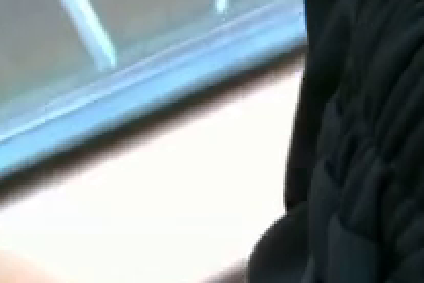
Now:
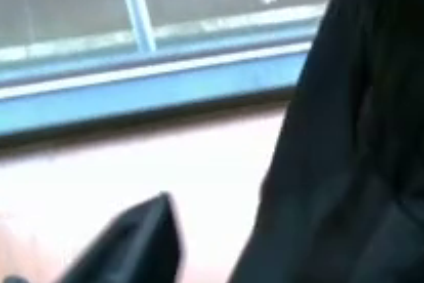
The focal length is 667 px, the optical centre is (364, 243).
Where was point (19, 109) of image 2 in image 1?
[15, 147]
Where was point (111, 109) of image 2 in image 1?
[99, 125]
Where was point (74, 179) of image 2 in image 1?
[83, 198]
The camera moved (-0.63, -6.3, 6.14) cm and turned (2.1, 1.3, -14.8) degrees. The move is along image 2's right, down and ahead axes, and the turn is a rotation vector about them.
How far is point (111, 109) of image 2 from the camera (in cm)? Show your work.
Match in image 1: (99, 125)
Lens distortion: small
Corrected for the turn = (99, 125) rotated by (-2.1, -1.3, 14.8) degrees = (120, 83)
Shift in y = 83 - 109 = -26 px
Pixels from centre = 83 - 243 = -160 px
Depth = (focal length * move down - pixels from centre * move ahead) / shift = (667 * (-6.3) - (-160) * 6.14) / (-26) = (-4202.1 - (-982.4)) / (-26) = -3219.7 / (-26) = 123.8 cm
